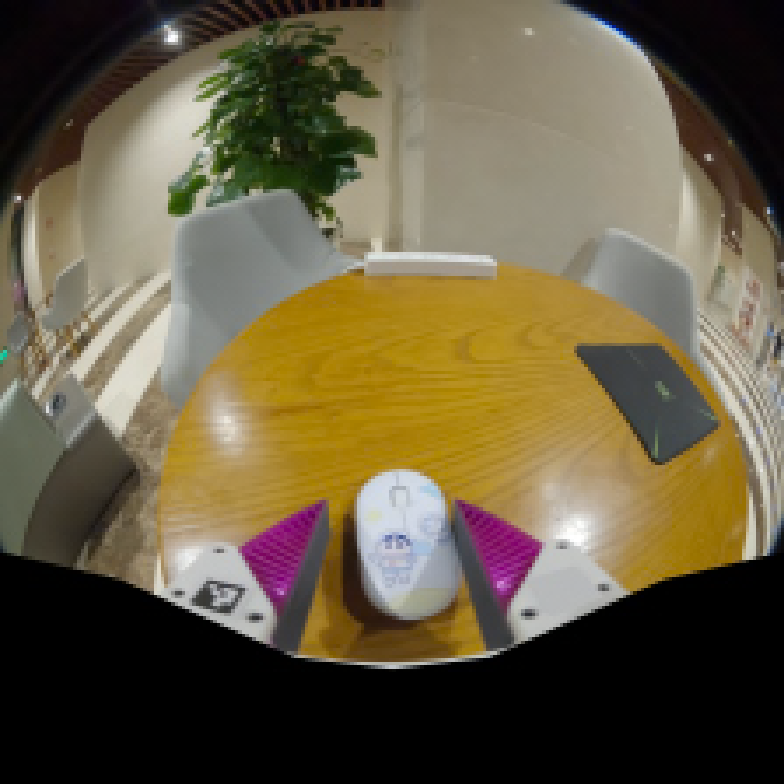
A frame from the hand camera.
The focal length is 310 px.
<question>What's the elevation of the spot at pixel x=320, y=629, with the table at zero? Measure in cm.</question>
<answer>~0.0 centimetres</answer>
